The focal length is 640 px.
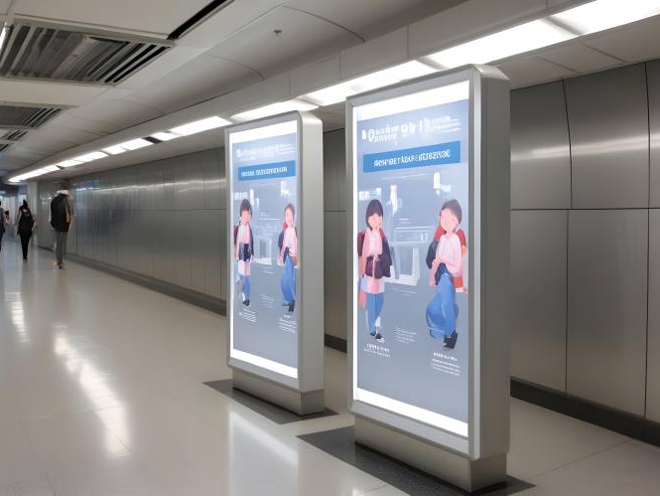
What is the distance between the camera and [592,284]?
5309 mm

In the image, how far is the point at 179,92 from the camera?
8.44m

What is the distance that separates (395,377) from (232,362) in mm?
2294

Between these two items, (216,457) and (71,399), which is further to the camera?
(71,399)

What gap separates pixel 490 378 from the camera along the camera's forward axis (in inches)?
147

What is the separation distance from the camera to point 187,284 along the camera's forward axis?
1269 cm

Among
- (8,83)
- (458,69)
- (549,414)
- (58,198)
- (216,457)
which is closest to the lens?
(458,69)

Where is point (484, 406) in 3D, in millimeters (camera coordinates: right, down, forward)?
(889, 907, 3709)

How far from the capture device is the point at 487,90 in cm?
361

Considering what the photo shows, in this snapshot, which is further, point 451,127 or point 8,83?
point 8,83

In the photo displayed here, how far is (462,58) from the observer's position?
452 centimetres

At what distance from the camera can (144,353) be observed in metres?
7.71

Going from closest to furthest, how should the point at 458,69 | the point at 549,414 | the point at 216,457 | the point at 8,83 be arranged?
the point at 458,69 → the point at 216,457 → the point at 549,414 → the point at 8,83

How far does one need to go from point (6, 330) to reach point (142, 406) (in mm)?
4291

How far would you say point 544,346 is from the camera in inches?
226

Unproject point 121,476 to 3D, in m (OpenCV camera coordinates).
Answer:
(-1.33, 1.46, 4.12)

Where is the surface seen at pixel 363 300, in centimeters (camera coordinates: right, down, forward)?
(24, 37, 458)

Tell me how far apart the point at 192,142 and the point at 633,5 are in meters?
7.92

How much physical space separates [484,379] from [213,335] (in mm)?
5899

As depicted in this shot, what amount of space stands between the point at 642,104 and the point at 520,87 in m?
1.18

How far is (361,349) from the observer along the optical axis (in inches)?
182

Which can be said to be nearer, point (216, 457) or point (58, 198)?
point (216, 457)

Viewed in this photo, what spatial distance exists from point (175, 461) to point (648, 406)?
3.52 m
